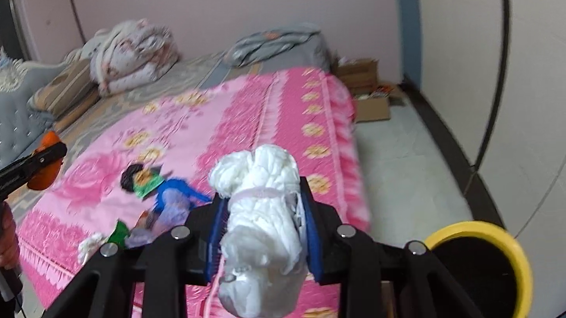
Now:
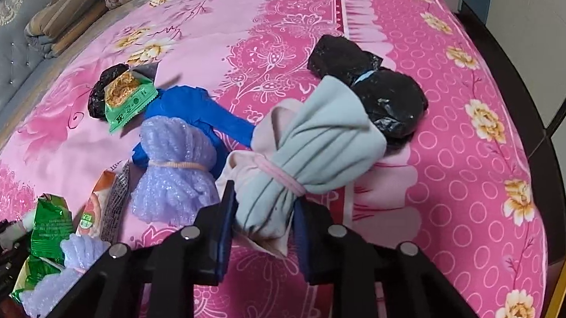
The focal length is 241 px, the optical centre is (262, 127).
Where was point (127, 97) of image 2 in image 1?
[147, 181]
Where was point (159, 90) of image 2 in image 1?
[163, 179]
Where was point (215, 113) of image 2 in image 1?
[190, 190]
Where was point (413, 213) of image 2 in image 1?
hidden
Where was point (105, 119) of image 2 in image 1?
[130, 192]
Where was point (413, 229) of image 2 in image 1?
hidden
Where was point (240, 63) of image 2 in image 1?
[201, 166]
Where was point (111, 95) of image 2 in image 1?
[138, 179]
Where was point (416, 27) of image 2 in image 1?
[296, 136]
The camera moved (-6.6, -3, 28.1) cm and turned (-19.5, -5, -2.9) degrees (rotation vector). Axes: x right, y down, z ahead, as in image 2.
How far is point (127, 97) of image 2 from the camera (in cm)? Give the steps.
In image 1: (147, 181)
Lens distortion: too large to triangulate
Depth by eye ≈ 23.0 cm
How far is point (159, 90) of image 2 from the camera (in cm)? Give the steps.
In image 1: (163, 179)
Lens distortion: too large to triangulate
Depth by eye ≈ 23.6 cm
